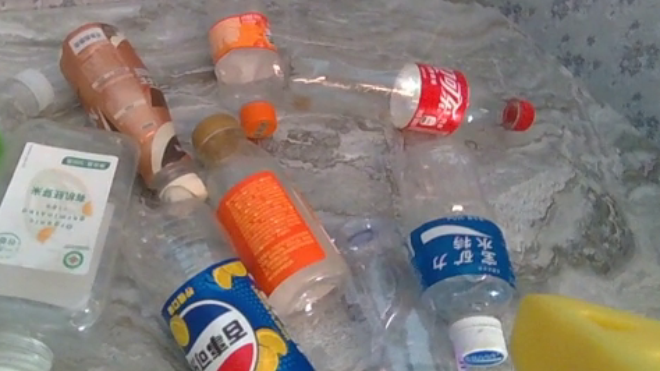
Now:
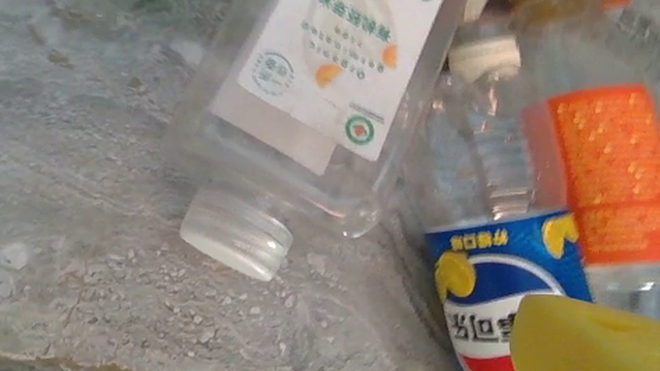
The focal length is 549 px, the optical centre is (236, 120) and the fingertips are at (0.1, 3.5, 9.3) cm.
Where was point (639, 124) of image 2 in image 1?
[270, 191]
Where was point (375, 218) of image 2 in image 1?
[97, 310]
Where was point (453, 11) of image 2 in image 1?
[127, 169]
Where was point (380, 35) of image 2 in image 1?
[79, 199]
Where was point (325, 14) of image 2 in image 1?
[37, 200]
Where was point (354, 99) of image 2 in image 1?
[67, 242]
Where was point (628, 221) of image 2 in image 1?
[279, 250]
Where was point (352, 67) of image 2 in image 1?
[63, 224]
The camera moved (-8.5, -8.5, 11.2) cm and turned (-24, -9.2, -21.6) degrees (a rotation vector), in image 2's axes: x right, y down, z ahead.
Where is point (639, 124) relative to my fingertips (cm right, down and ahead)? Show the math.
Same point in image 1: (270, 191)
Lens distortion: small
Without the rotation = (270, 191) rotated by (24, 9.2, 21.6) degrees = (376, -14)
Disparity in x = 376 − 639 = -263 px
Pixels from centre = 376 − 236 = 140 px
Depth = (focal length × move right − pixels from centre × move ahead) ÷ disparity = (549 × (-8.5) − 140 × 11.2) ÷ (-263) = (-4666.5 − 1568) ÷ (-263) = -6234.5 ÷ (-263) = 23.7 cm
Right of the camera ≈ 17.7 cm
Down from the camera ≈ 0.2 cm
From the fingertips = (right, down, depth) − fingertips = (17.7, 0.2, 23.7) − (0.1, 3.5, 9.3) = (17.6, -3.3, 14.4) cm
Between the fingers? no
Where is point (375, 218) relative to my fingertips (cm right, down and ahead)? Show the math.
Same point in image 1: (97, 310)
Lens distortion: small
Without the rotation = (97, 310) rotated by (24, 9.2, 21.6) degrees = (176, 32)
Disparity in x = 176 − 375 = -199 px
Pixels from centre = 176 − 236 = -60 px
Depth = (focal length × move right − pixels from centre × move ahead) ÷ disparity = (549 × (-8.5) − (-60) × 11.2) ÷ (-199) = (-4666.5 − (-672)) ÷ (-199) = -3994.5 ÷ (-199) = 20.1 cm
Right of the camera = (x − centre x) × depth ÷ focal length = (375 − 236) × 20.1 ÷ 549 = 5.1 cm
Down from the camera = (y − centre y) × depth ÷ focal length = (218 − 120) × 20.1 ÷ 549 = 3.6 cm
From the fingertips = (right, down, depth) − fingertips = (5.1, 3.6, 20.1) − (0.1, 3.5, 9.3) = (5.0, 0.1, 10.8) cm
Between the fingers? no
